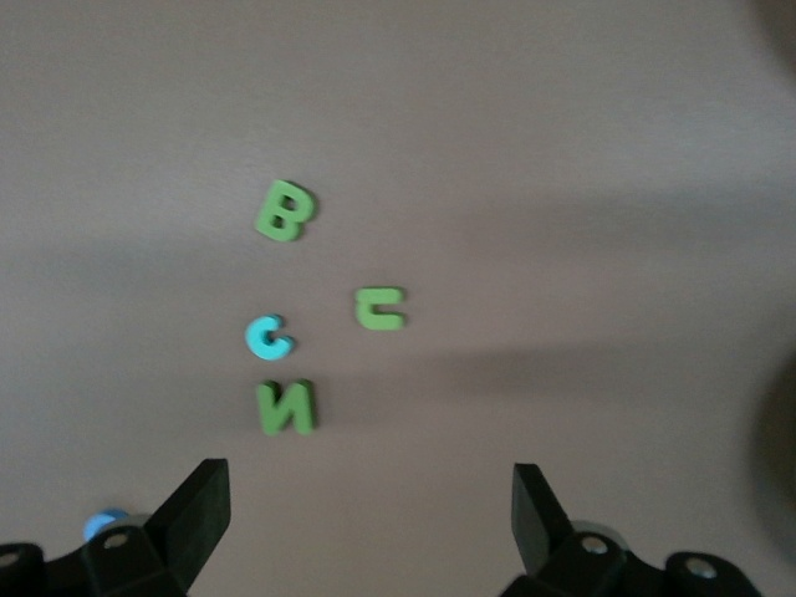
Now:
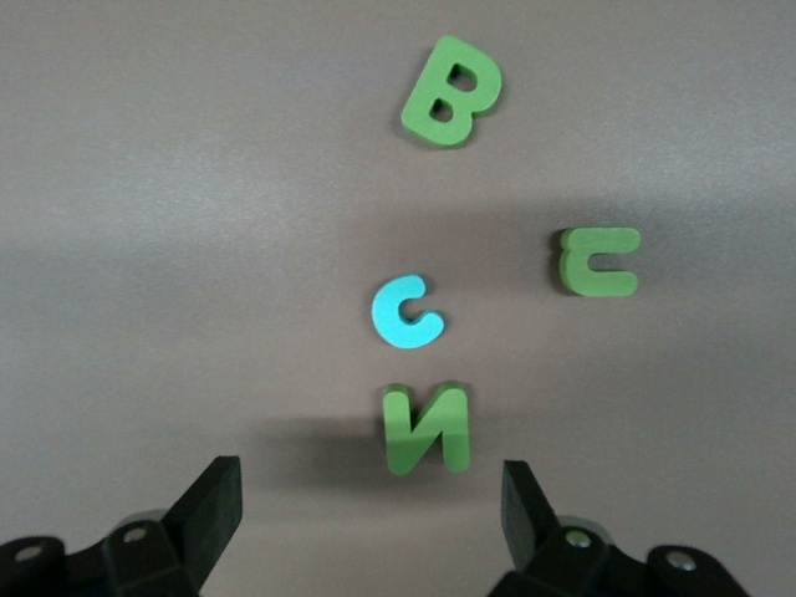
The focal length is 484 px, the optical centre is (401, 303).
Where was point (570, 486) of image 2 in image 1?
[375, 444]
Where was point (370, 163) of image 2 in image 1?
[242, 252]
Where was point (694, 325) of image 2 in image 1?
[441, 346]
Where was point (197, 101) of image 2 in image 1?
[143, 217]
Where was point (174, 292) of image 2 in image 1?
[137, 326]
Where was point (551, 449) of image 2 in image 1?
[361, 421]
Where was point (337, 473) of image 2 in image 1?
[236, 433]
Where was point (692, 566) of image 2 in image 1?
on the gripper
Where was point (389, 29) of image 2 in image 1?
[248, 175]
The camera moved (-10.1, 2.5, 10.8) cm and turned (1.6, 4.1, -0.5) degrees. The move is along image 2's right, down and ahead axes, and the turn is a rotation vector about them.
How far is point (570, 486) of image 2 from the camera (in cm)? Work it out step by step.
Match in image 1: (375, 444)
Lens distortion: small
With the camera's turn undone = (375, 444) rotated by (-1.6, -4.1, 0.5) degrees = (338, 459)
Shift in x = 338 - 570 = -232 px
Pixels from centre = 338 - 401 = -63 px
Depth = (focal length · move right - pixels from centre · move ahead) / shift = (484 · (-10.1) - (-63) · 10.8) / (-232) = (-4888.4 - (-680.4)) / (-232) = -4208 / (-232) = 18.1 cm
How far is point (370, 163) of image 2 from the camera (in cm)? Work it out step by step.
Match in image 1: (242, 252)
Lens distortion: small
With the camera's turn undone = (242, 252) rotated by (-1.6, -4.1, 0.5) degrees = (204, 263)
Shift in x = 204 - 370 = -166 px
Pixels from centre = 204 - 401 = -197 px
Depth = (focal length · move right - pixels from centre · move ahead) / shift = (484 · (-10.1) - (-197) · 10.8) / (-166) = (-4888.4 - (-2127.6)) / (-166) = -2760.8 / (-166) = 16.6 cm
